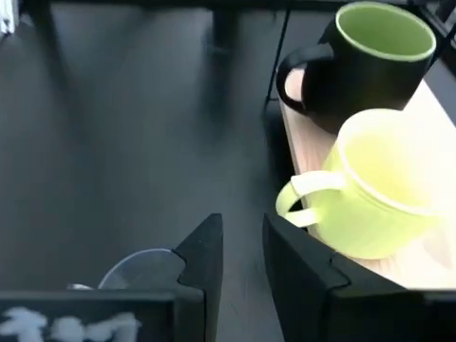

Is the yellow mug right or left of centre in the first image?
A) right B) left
A) right
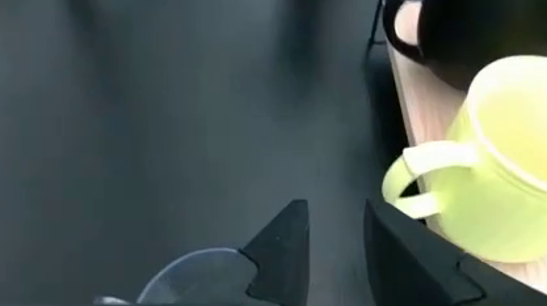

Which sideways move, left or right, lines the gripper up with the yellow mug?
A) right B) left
A) right
